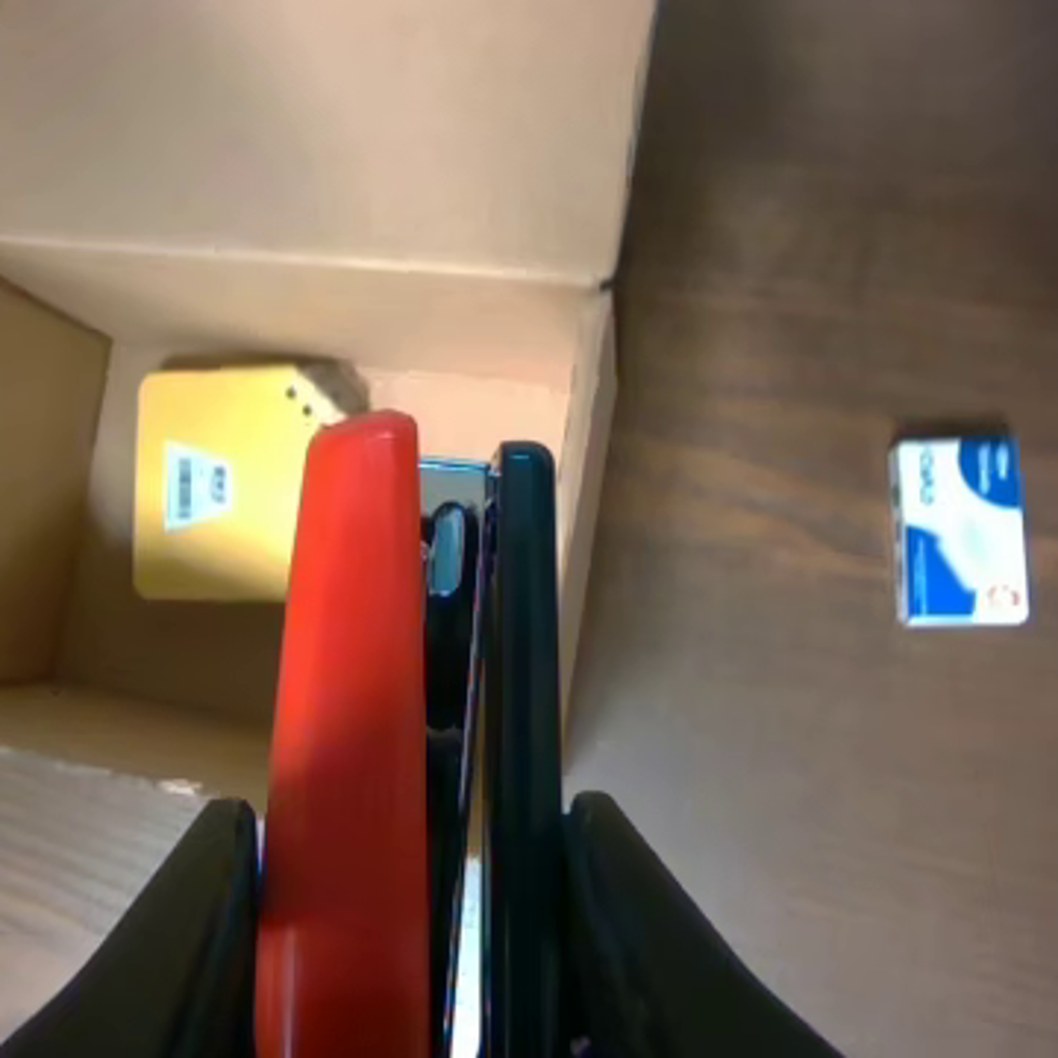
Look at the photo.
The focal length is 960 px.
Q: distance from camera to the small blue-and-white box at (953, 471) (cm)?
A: approximately 27.2 cm
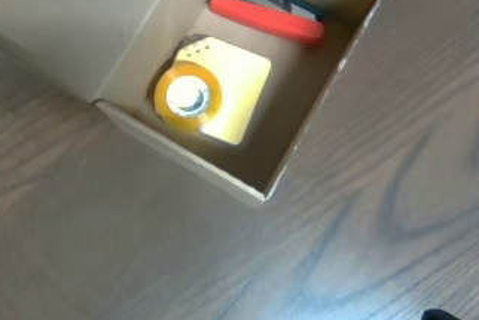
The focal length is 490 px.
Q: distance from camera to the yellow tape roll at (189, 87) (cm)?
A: approximately 40.3 cm
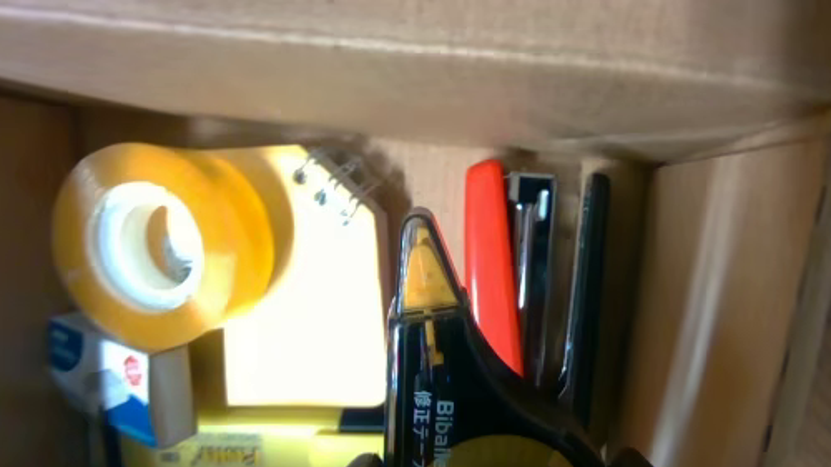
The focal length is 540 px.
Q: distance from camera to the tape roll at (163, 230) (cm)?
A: approximately 15.5 cm
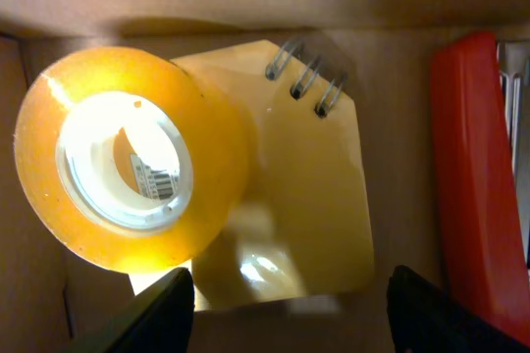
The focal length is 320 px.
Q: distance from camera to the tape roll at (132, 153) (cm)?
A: approximately 8.4 cm
